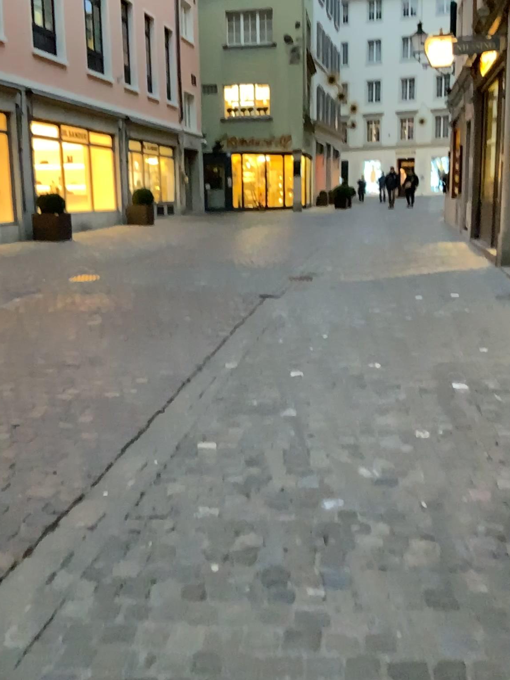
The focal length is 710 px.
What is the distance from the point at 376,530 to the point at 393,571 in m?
0.27

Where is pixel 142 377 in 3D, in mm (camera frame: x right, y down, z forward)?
(-686, 229, 4368)

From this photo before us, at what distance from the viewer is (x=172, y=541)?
2.54 metres

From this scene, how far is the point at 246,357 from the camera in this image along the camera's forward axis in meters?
4.71

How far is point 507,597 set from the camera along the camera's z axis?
213cm

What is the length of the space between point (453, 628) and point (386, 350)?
9.29 ft

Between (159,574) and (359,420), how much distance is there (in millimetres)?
1604

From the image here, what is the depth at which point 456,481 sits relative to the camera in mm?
2932

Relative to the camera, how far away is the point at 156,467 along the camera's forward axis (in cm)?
316

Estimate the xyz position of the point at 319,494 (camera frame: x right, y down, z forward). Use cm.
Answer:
(26, 61, 285)

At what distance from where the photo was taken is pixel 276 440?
3.43 metres

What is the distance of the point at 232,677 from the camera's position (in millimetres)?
1833

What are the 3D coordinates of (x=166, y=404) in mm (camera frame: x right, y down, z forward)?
(-494, 357, 3977)

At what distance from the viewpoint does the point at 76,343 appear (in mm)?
4847

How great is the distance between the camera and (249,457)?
325 cm
